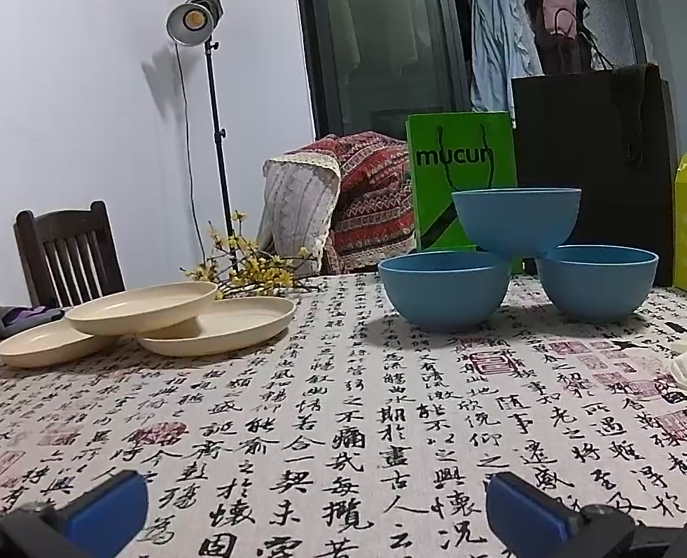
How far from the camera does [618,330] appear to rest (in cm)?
50.8

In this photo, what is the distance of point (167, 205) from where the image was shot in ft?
6.896

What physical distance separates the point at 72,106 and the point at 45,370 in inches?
45.30

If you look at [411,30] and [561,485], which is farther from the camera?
[411,30]

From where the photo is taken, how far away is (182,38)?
1843 mm

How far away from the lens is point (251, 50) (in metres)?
2.152

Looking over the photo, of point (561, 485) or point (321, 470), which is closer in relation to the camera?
point (561, 485)

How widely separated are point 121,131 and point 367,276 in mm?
1264

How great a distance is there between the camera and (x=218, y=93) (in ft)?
7.104

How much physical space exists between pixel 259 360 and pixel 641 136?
628mm

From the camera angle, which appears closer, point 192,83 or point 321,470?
point 321,470

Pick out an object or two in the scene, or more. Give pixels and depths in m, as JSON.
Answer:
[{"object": "blue bowls", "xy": [518, 223], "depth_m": 0.529}, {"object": "tablecloth", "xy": [388, 422], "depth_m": 0.359}]

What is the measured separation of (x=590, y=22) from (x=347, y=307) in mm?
3046

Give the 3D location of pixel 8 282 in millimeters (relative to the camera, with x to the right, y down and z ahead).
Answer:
(-793, -17, 1058)

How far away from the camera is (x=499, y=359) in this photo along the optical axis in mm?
459

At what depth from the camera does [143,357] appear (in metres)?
0.578

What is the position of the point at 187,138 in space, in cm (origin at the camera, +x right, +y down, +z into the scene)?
(-68.0, -64.0, 218.8)

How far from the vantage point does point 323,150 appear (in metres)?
1.437
